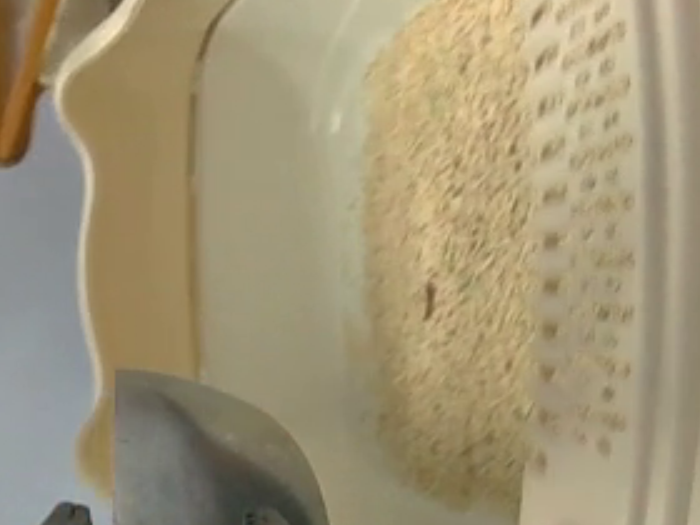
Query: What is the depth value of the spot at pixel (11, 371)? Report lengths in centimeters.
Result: Maybe 96 cm.
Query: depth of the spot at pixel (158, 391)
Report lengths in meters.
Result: It's about 0.16 m away.
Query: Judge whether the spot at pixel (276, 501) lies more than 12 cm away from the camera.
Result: yes
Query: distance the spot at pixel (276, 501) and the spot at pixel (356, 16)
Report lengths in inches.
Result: Close to 15 in.
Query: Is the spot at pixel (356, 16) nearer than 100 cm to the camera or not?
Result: yes
